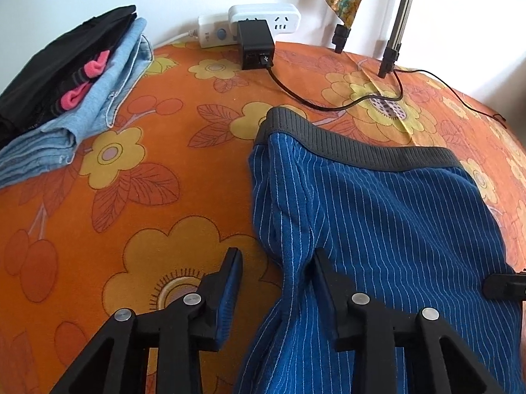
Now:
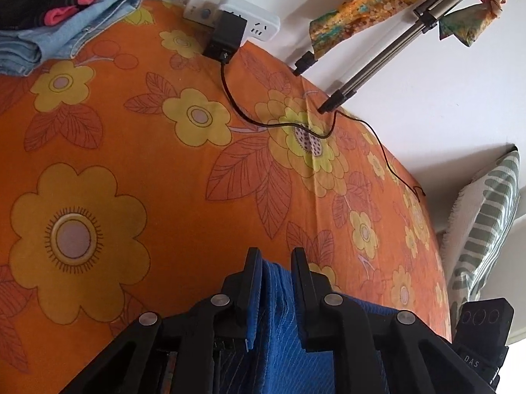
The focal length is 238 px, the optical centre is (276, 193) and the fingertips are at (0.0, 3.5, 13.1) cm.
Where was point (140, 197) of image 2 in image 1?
[250, 232]
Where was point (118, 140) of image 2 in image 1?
[198, 181]
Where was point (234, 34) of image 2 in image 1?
[262, 36]
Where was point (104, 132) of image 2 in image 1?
[179, 181]
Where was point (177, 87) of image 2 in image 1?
[235, 107]
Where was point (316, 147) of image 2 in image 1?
[399, 111]
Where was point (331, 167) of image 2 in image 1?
[421, 125]
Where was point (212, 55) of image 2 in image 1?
[253, 66]
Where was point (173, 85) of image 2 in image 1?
[231, 107]
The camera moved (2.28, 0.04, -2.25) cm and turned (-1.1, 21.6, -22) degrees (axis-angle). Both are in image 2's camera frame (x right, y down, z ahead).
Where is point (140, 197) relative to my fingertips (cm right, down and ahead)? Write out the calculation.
Same point in image 1: (250, 232)
Lens distortion: too large to triangulate
Estimated depth: about 14.4 cm
Right of the camera: about -9.3 cm
Down from the camera: about 0.3 cm
Offset = (right, down, depth) - fingertips = (-9.3, 0.3, 14.4) - (0.0, 3.5, 13.1) = (-9.3, -3.2, 1.3) cm
If I closed now, would that point be between the fingertips? no
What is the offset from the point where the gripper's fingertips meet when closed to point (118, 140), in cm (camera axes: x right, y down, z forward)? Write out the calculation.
Same point in image 1: (198, 181)
Lens distortion: too large to triangulate
Estimated depth: about 14.8 cm
Right of the camera: about -12.0 cm
Down from the camera: about -4.0 cm
Offset = (right, down, depth) - fingertips = (-12.0, -4.0, 14.8) - (0.0, 3.5, 13.1) = (-12.0, -7.5, 1.7) cm
If I closed now, would that point be between the fingertips? no
